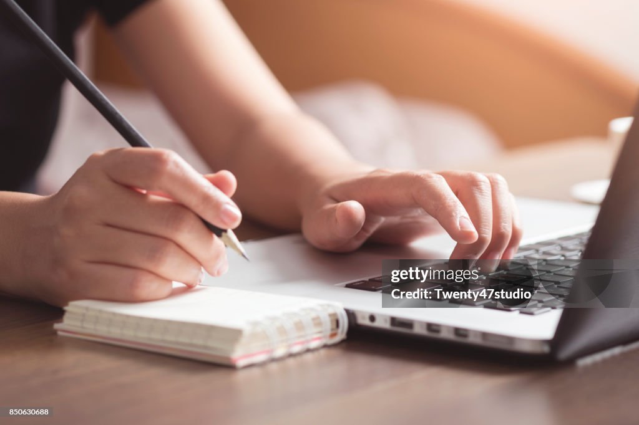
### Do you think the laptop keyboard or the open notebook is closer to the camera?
open notebook

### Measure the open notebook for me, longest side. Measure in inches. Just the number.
6.2

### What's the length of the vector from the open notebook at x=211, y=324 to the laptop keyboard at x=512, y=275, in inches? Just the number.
8.0

